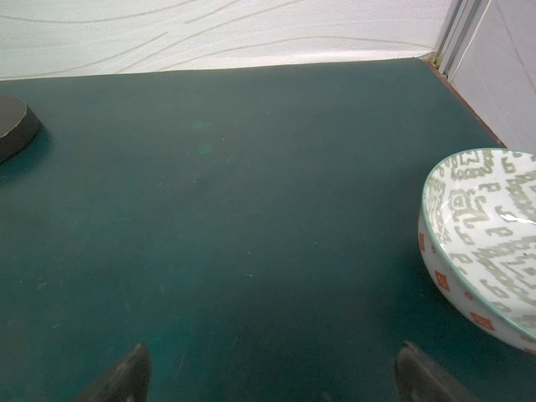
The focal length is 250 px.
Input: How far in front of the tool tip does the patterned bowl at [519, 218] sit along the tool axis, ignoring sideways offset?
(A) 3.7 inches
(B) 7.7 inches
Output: (A) 3.7 inches
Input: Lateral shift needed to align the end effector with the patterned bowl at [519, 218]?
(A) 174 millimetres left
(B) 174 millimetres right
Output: (B) 174 millimetres right
